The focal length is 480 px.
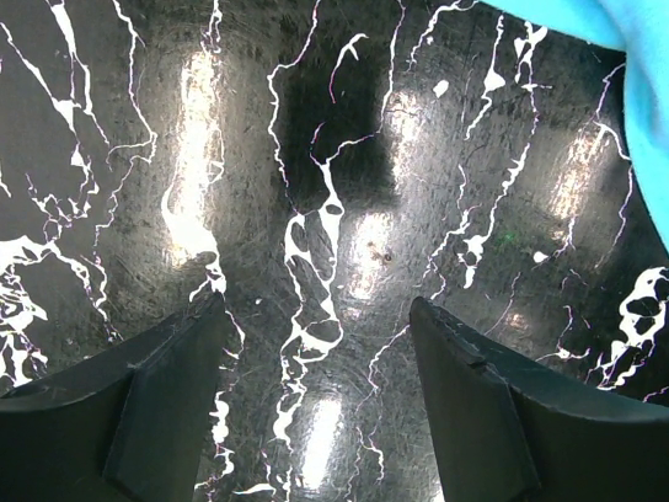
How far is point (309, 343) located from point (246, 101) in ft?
0.384

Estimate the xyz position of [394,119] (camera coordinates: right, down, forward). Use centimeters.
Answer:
(2.4, -5.3, 19.4)

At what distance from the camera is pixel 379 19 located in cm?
17.9

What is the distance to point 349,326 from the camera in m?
0.233

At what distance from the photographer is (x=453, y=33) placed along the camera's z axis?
18.2 cm

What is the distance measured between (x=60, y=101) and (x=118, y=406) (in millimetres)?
161

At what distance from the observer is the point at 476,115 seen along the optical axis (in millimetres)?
195

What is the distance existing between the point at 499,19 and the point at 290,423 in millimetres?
213

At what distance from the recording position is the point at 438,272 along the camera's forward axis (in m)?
0.222

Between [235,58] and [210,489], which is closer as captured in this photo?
[235,58]

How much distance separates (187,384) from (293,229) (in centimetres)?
11.2

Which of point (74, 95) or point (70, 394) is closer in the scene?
point (70, 394)

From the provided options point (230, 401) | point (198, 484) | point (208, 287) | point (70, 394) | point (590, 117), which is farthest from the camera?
point (198, 484)

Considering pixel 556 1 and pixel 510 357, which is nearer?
pixel 510 357

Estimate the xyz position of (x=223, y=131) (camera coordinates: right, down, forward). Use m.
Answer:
(-0.045, -0.049, 0.194)

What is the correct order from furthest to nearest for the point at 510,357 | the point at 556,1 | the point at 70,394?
the point at 556,1, the point at 510,357, the point at 70,394

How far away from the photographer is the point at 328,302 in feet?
0.744

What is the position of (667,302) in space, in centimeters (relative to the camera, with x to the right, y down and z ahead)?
(16.0, 2.5, 23.2)

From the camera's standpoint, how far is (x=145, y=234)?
210mm

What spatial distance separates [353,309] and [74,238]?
131 mm

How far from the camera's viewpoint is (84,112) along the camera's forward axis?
18.9cm

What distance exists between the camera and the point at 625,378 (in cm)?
25.0
